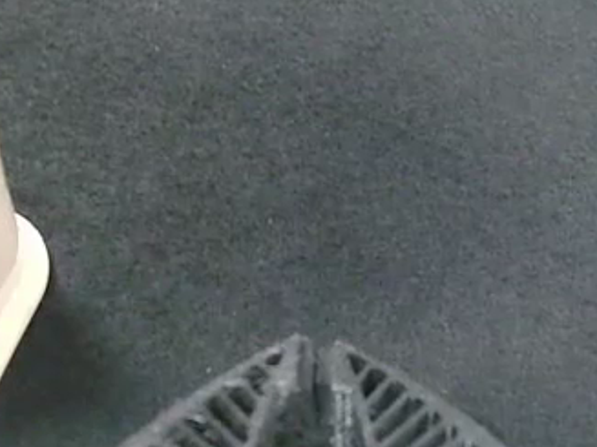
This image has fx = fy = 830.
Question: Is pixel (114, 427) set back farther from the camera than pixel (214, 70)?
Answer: nope

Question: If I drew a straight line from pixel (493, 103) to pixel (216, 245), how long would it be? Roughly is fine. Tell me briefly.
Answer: Close to 4 inches.

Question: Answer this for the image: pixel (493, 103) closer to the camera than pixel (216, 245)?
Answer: nope

